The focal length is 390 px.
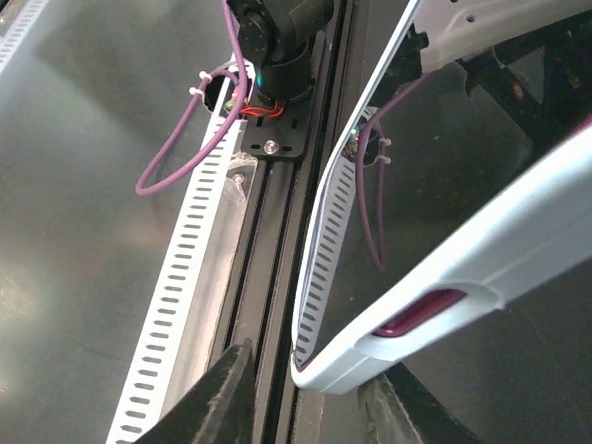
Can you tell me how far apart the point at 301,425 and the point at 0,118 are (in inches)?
21.09

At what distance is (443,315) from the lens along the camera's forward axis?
5.8 centimetres

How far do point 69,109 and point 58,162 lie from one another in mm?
85

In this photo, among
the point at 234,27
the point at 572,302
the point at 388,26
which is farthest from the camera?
the point at 388,26

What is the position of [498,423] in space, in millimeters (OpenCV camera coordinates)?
(153, 153, 291)

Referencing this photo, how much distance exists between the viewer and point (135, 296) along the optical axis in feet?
1.22

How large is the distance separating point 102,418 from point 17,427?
7.7 cm

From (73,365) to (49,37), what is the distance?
0.49m

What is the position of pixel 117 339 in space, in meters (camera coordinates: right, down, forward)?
(-0.164, 0.108, 0.355)

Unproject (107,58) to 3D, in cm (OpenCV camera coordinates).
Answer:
(-26.1, -22.6, 54.0)

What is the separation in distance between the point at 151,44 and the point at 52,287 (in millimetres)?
350

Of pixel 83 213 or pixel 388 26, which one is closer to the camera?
pixel 83 213

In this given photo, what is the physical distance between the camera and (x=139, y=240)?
400 mm

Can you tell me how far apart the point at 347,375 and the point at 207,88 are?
0.47 m

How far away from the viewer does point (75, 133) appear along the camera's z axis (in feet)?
1.58

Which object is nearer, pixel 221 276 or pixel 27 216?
pixel 221 276

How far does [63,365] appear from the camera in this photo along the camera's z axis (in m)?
0.35

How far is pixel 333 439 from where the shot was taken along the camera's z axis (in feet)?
0.98

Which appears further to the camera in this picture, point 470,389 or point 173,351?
point 173,351

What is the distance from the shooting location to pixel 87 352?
0.35m

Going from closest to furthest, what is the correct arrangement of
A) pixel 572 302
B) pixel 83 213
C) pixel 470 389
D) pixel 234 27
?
pixel 470 389
pixel 572 302
pixel 234 27
pixel 83 213

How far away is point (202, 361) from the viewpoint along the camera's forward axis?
0.34m

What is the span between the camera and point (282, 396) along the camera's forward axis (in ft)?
1.05
